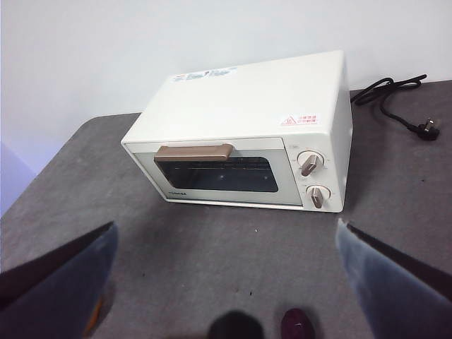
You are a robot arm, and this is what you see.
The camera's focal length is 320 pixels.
**In gripper-forward terms, how far away is the oven located at (248, 121) from the tips? No need to be exact. Tell me briefly.**
Still 354 millimeters.

**how far left or right do the fingers have to go to be in line with the oven located at (248, 121)
No need to be exact. Tell me briefly.**
26 millimeters right, more or less.

